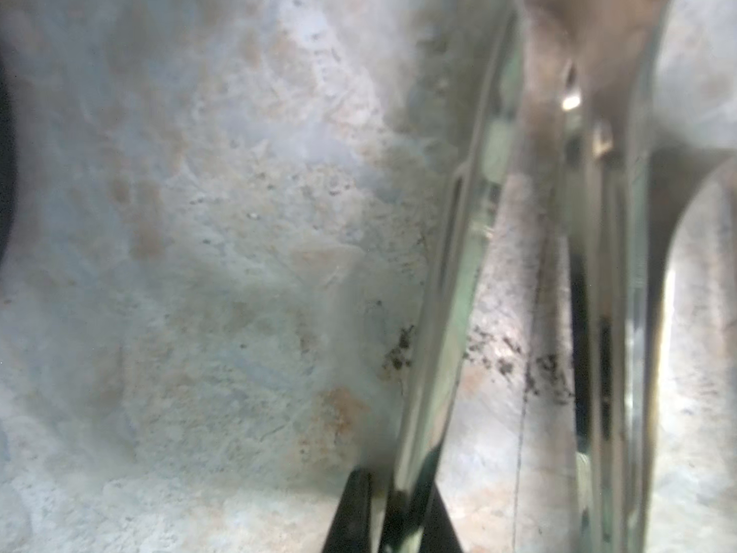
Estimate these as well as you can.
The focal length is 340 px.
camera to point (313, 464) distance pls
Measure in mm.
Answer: 96 mm
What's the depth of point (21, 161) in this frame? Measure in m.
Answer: 0.077 m
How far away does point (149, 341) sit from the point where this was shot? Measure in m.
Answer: 0.088 m
